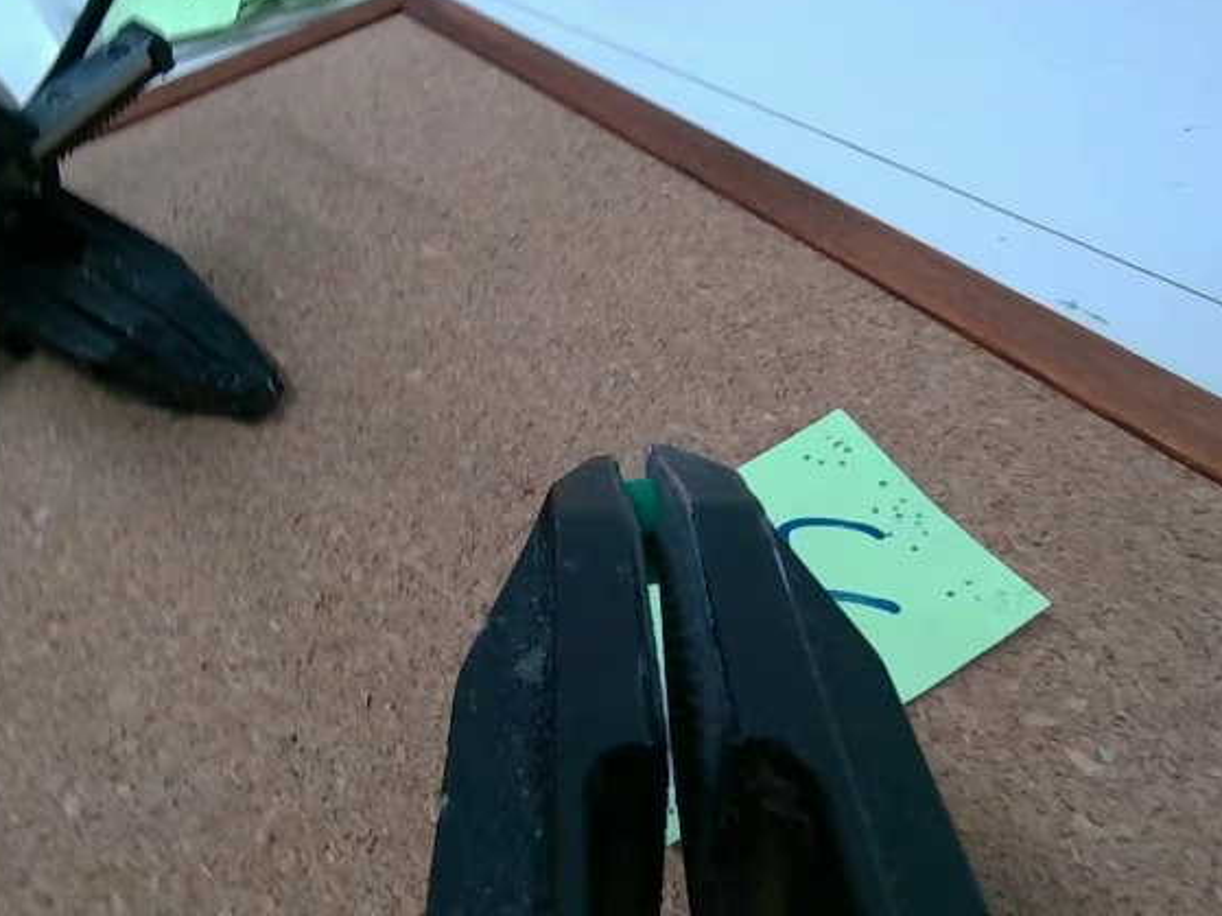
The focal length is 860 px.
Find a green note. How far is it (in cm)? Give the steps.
Position in the image: (925, 593)
Edge pixels: (809, 426), (978, 655)
Size in the image = √((978 − 809)² + (655 − 426)²) = 285 px
True size ≈ 5.2 cm
Distance from the camera = focal length × true size ÷ size in the image = 860 × 5.2 ÷ 285 = 15.7 cm
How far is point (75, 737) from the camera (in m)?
0.145
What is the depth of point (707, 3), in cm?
33.6
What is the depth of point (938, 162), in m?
0.252
